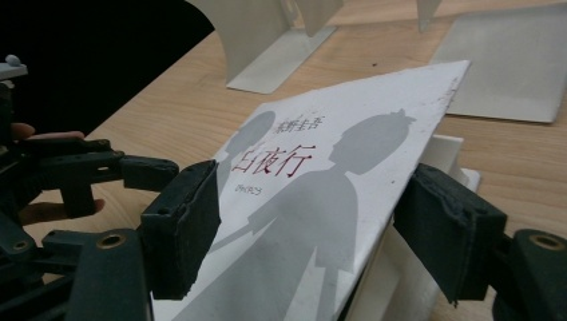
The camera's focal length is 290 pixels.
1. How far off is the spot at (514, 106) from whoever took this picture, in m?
around 0.172 m
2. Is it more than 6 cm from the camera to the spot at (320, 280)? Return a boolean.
true
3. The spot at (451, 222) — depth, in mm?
around 67 mm
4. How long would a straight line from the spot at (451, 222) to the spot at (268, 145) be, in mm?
around 110 mm
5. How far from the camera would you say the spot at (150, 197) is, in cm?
around 27.4 cm
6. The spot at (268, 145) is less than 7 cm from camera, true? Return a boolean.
false
